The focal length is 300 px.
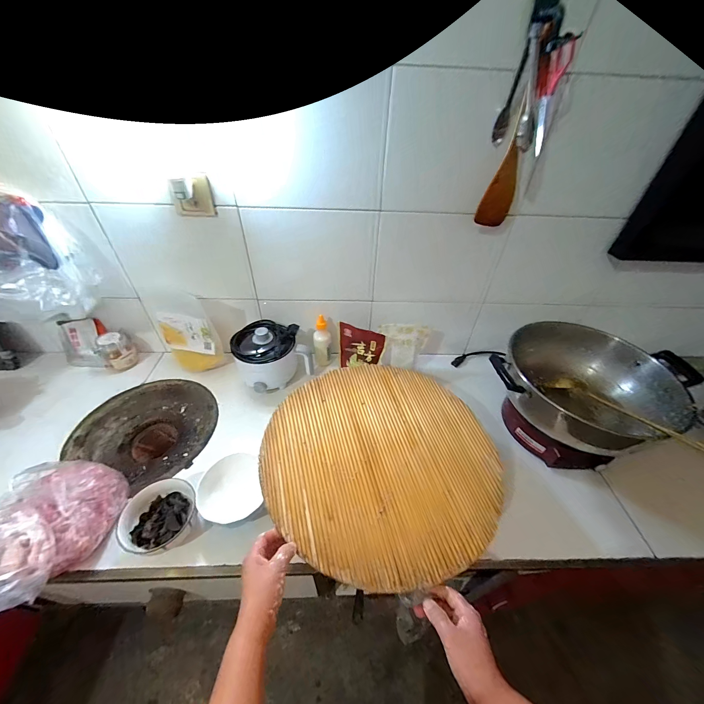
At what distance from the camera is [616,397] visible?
2.436 feet

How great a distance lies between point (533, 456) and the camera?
0.706m

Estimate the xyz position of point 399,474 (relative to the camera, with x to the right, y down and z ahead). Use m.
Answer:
(0.086, 0.223, 0.543)

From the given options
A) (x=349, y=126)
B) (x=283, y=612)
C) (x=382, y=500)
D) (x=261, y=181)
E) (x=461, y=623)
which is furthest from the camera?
(x=283, y=612)

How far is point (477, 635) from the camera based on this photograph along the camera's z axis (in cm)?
36.9

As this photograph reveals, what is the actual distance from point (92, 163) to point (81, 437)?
0.634m

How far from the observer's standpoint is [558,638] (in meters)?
1.009

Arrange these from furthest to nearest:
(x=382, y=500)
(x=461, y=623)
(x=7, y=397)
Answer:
(x=7, y=397), (x=382, y=500), (x=461, y=623)

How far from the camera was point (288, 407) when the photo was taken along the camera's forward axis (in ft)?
2.117

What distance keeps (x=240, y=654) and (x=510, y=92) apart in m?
0.939

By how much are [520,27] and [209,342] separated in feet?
3.053

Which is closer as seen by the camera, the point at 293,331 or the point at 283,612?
the point at 293,331

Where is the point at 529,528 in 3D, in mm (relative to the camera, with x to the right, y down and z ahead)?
(414, 411, 697)

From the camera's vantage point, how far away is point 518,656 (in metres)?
1.077

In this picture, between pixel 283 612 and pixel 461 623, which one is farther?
pixel 283 612

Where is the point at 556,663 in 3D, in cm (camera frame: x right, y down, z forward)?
(67.8, 103.2, 98.9)

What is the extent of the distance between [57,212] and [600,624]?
6.455 feet

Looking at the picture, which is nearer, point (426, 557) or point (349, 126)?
point (426, 557)

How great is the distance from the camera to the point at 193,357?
2.946 feet

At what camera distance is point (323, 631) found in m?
1.034

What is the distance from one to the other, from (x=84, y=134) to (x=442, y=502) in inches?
38.55

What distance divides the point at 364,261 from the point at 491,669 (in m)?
0.774

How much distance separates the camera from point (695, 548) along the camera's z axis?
0.739m
